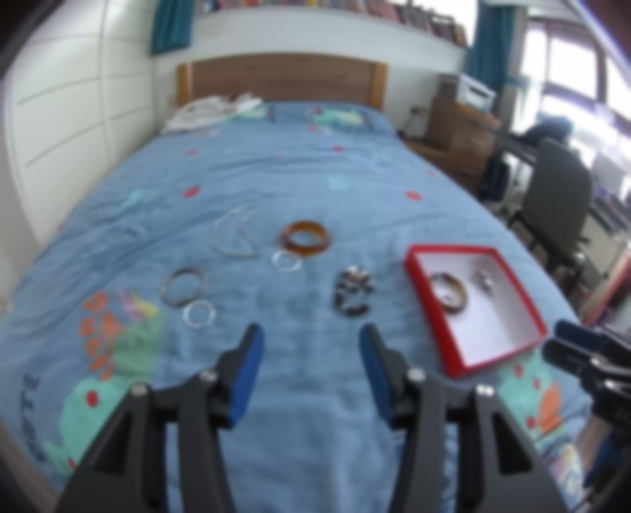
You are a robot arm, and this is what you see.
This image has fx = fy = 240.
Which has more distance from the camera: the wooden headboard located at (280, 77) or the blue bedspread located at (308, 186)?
The wooden headboard
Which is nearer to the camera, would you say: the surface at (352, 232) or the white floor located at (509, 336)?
The white floor located at (509, 336)
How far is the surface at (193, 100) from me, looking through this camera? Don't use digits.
One thousand three hundred forty-six millimetres
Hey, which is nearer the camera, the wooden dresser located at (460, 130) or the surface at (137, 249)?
The surface at (137, 249)
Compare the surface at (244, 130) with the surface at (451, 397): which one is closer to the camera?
The surface at (451, 397)
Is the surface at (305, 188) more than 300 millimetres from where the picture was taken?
Yes
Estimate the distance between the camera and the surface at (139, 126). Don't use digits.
One thousand two hundred twenty-eight millimetres
